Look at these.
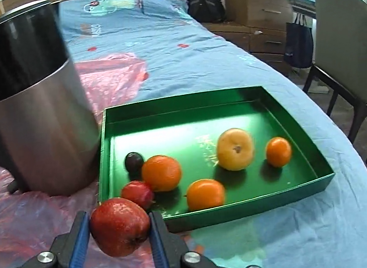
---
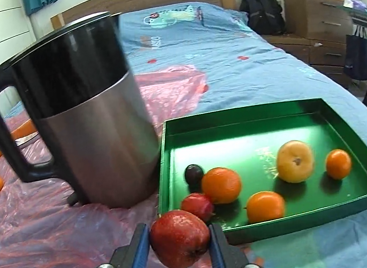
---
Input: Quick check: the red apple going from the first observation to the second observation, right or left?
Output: Right.
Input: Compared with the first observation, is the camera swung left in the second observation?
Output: Yes.
